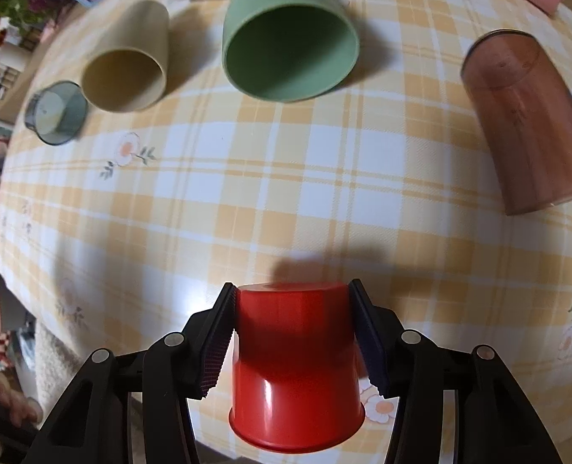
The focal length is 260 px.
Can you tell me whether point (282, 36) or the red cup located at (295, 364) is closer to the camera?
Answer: The red cup located at (295, 364)
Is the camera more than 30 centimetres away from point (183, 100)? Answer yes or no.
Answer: No
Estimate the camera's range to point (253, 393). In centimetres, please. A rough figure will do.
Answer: 9 centimetres
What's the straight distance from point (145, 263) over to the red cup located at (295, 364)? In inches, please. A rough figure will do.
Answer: 5 inches
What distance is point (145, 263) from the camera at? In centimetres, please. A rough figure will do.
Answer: 17 centimetres
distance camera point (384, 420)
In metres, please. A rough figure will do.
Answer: 0.12 metres
